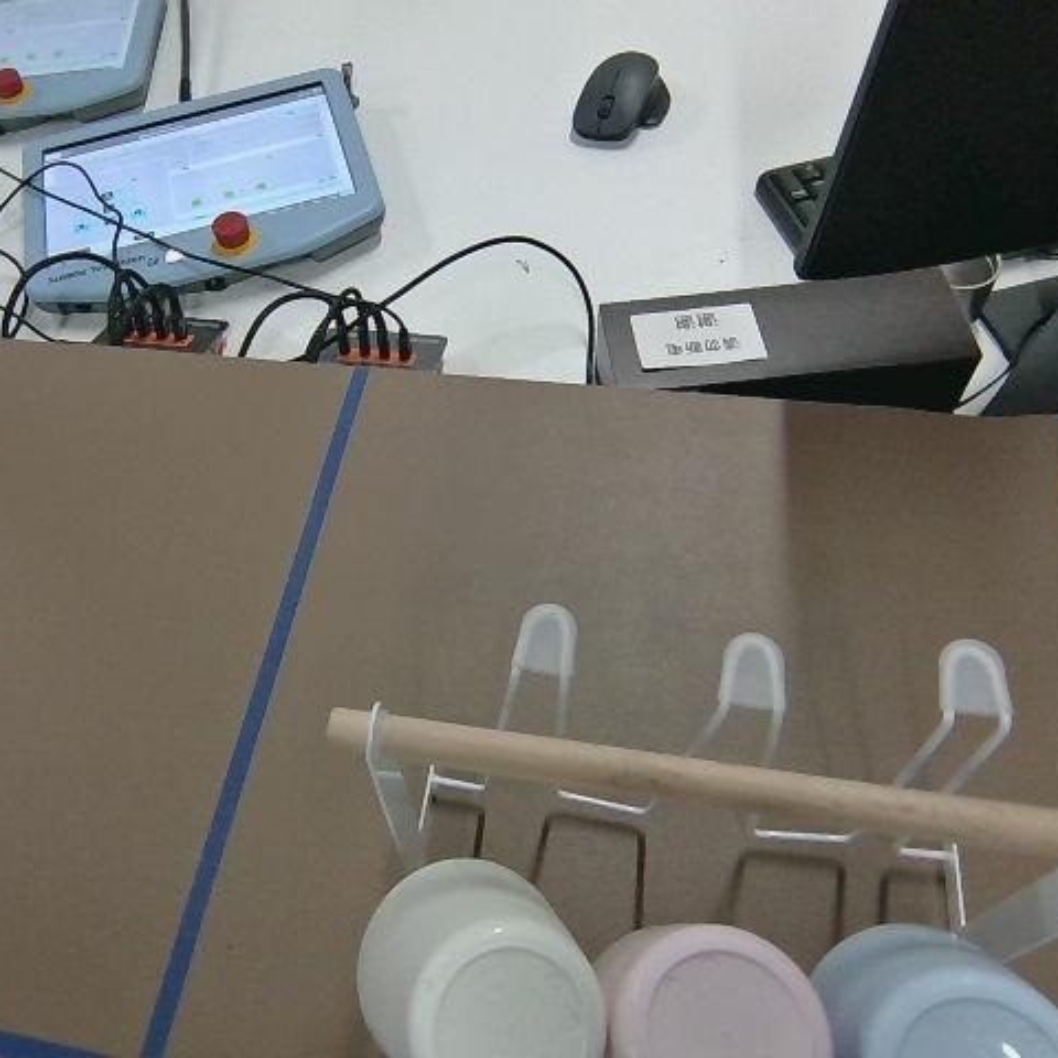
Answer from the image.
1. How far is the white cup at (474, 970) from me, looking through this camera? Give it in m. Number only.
0.285
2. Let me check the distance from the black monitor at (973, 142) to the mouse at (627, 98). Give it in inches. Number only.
16.0
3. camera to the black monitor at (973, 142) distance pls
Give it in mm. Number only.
515
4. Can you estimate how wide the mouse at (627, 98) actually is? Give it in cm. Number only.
7.9
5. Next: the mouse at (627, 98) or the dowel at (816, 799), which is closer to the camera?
dowel
